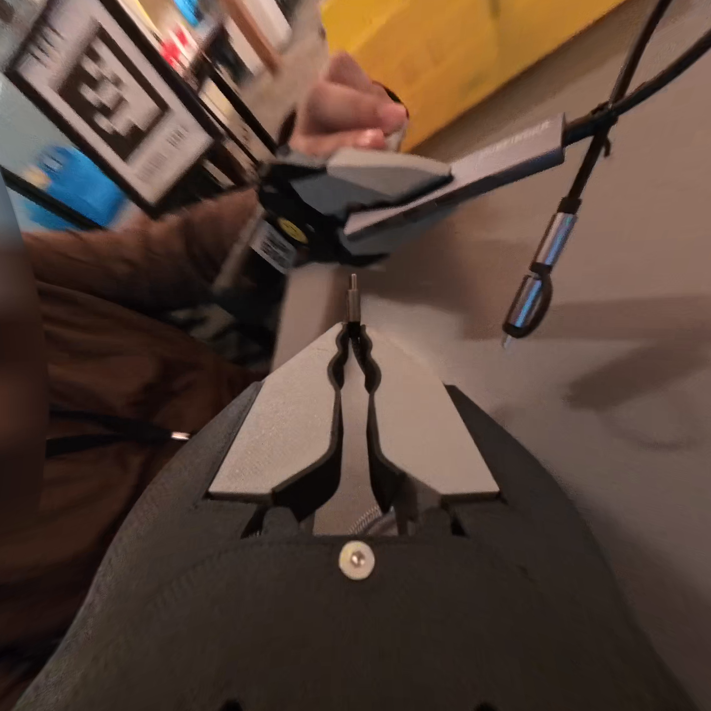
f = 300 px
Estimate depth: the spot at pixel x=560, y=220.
Looks like 4.4 inches.

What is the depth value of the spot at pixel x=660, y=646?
Close to 4.2 inches.

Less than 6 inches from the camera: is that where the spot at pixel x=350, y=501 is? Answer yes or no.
no

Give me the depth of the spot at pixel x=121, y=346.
I'd say 14.8 inches.

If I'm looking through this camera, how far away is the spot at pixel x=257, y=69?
163.9 inches, roughly.

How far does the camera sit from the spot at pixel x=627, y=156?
Estimated at 7.3 inches.

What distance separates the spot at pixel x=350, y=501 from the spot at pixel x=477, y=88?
14.4 inches

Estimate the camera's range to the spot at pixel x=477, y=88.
10.7 inches from the camera.

